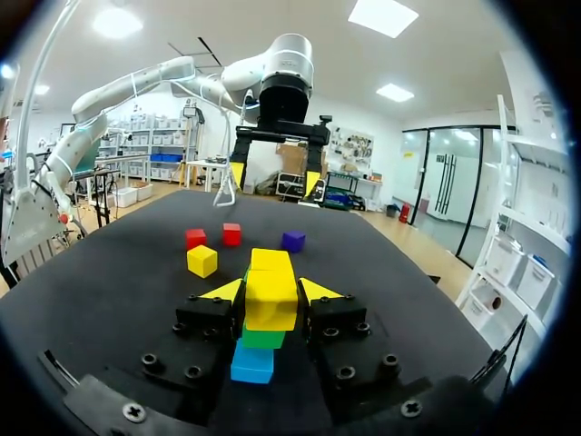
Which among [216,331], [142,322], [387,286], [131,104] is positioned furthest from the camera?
[131,104]

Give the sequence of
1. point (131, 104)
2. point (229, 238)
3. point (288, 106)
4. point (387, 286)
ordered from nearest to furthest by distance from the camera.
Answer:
point (288, 106)
point (387, 286)
point (229, 238)
point (131, 104)

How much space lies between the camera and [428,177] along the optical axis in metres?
3.220

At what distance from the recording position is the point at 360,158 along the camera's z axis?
4.220 meters

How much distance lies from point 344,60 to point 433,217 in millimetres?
3462

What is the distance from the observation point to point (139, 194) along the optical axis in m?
2.502

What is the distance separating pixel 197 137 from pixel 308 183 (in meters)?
4.503

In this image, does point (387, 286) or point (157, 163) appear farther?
point (157, 163)

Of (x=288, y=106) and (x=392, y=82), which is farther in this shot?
(x=392, y=82)

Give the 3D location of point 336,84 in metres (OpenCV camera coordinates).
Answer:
(1.235, -2.649, 3.261)

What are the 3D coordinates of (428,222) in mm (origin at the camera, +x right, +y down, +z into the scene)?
(3224, 235, 3148)

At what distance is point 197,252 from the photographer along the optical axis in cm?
23.6

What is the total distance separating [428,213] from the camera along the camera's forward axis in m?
3.174

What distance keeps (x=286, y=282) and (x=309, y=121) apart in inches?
178.16

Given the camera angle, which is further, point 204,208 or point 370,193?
point 370,193

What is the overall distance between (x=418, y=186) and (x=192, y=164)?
449.6 cm

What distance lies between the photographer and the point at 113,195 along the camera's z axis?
6.899 ft

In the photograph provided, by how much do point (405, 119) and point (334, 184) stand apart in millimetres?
2747

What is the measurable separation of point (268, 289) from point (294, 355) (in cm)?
10.0

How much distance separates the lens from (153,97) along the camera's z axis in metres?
3.626

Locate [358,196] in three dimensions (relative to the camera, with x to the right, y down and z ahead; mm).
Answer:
(1916, -343, 4281)

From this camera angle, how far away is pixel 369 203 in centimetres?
425.0

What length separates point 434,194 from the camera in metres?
3.043
